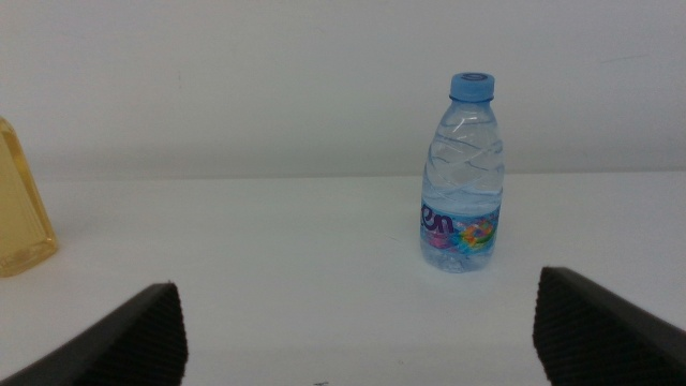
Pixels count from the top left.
If a gripper meant to grasp the rightmost of the blue cap at x=473, y=85 or the yellow bottle at x=27, y=235 in the image slipped onto the other one, which did it end up grasping?
The yellow bottle.

Sorting the image centre and the yellow bottle at x=27, y=235 by x ascending, which comes first, the object or the centre?
The object.

